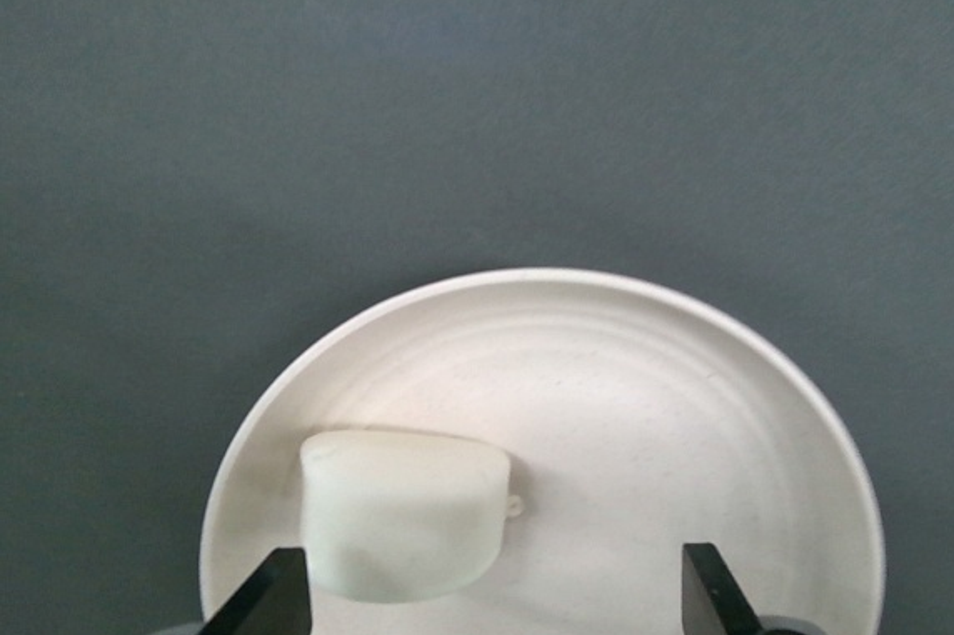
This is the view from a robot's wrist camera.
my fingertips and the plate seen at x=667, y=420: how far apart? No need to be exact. Close to 7 centimetres.
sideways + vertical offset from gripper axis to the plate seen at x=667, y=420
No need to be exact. You'd move 5 centimetres right and 4 centimetres up.
